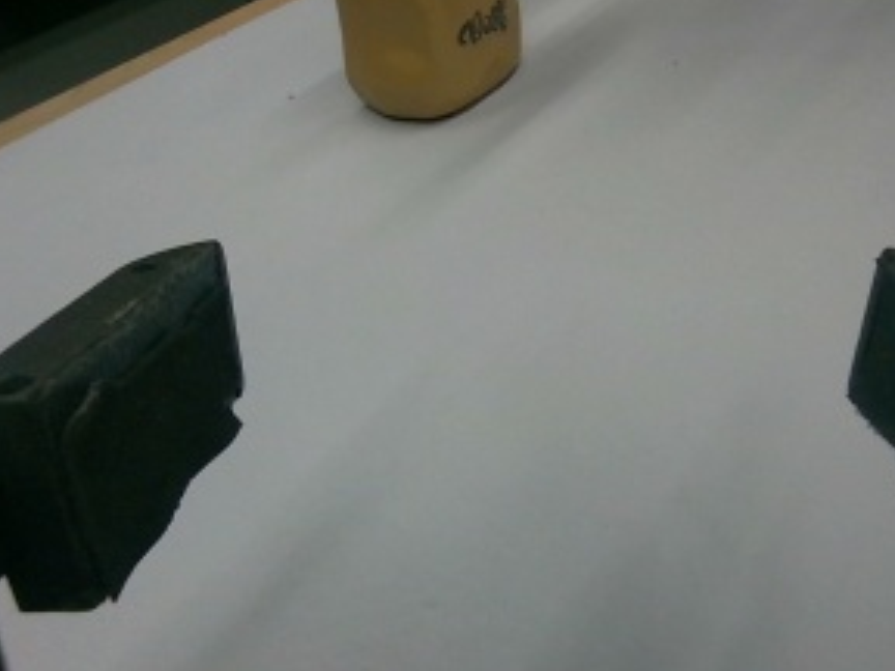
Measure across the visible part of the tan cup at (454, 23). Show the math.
Physical span ≈ 7.6 cm
Edge pixels: (343, 23), (517, 23)
Span in pixels = 517 - 343 = 174 px
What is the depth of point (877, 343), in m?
0.090
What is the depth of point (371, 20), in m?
0.275
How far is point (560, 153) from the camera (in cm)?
26.5
